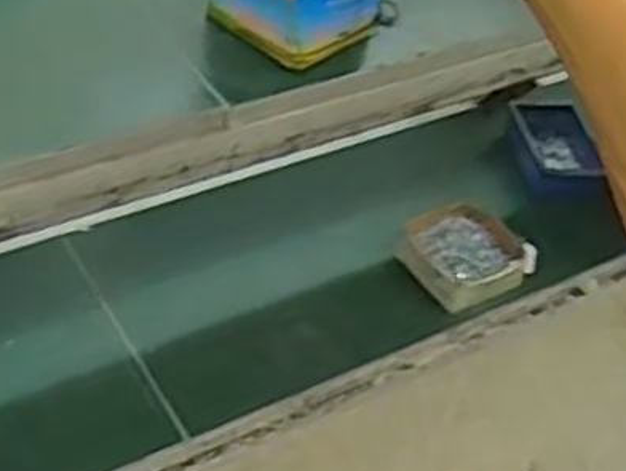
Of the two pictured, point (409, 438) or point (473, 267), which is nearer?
point (409, 438)

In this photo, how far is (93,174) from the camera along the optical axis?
0.652 metres

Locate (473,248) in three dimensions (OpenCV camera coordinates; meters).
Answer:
(0.180, 0.014, 1.168)

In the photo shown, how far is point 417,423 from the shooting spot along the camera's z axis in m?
1.016

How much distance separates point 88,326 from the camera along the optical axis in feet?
3.379

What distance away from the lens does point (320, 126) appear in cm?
75.2

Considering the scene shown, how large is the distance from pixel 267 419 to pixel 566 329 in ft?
1.073

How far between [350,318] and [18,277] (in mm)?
350

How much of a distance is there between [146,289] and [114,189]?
1.477ft

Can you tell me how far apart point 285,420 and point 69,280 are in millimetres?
272

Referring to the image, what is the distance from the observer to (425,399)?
1.038m

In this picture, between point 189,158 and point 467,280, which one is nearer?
point 189,158

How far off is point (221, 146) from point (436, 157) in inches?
26.08

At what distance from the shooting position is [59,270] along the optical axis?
106.6cm

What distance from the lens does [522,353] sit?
1.072m

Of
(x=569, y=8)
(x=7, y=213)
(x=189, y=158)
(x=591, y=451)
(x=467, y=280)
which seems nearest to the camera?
(x=569, y=8)

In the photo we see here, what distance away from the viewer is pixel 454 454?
38.96 inches

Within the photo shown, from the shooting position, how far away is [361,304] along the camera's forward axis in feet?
3.512

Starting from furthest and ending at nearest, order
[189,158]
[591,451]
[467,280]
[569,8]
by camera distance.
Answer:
[467,280]
[591,451]
[189,158]
[569,8]

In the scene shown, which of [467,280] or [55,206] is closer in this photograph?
[55,206]

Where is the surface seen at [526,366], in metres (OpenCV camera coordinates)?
(0.215, 0.132, 1.060)

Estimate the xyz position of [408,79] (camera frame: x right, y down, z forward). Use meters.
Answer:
(0.071, -0.118, 0.769)

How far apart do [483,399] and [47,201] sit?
1.829 ft
